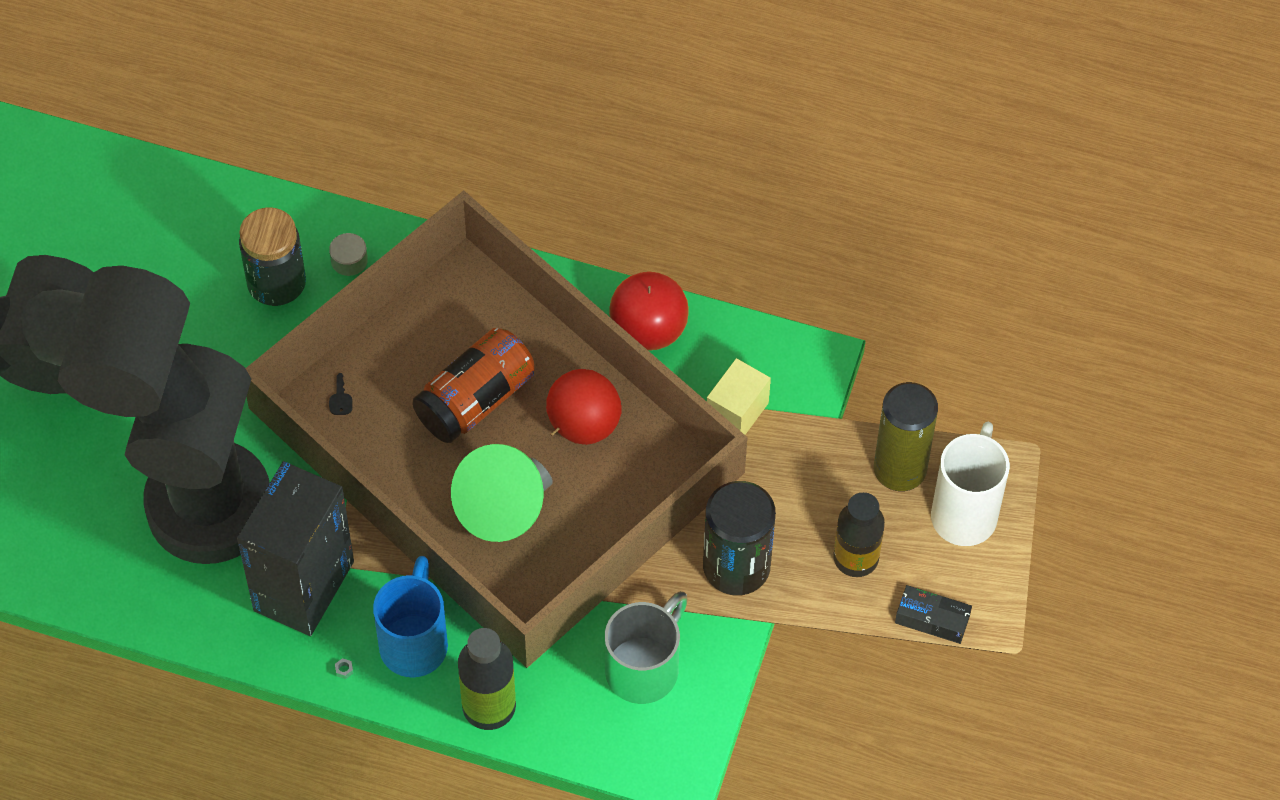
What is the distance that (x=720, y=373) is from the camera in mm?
3272

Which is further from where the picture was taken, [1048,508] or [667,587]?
[1048,508]

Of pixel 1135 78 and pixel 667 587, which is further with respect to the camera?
pixel 1135 78

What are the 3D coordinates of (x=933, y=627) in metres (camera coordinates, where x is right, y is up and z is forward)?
(0.282, -0.218, 3.115)

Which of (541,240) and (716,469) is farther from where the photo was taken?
(541,240)

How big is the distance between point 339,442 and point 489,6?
1.49m

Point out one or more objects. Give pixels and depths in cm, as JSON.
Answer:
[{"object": "can", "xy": [738, 537], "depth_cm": 304.4}, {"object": "jar", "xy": [474, 385], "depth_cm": 318.9}]

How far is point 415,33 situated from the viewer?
4560 millimetres

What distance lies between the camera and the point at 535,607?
3.14 m

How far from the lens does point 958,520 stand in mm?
3134

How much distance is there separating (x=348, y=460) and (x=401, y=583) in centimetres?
14.4

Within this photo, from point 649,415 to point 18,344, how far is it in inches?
24.52

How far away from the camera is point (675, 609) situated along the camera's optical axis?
3.11m

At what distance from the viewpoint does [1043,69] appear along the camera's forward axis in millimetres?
4538

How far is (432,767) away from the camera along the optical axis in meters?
4.02

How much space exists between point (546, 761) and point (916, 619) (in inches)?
14.95

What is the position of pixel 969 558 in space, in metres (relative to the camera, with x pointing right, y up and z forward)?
(0.322, -0.155, 3.171)

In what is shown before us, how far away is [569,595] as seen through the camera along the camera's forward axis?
10.058ft
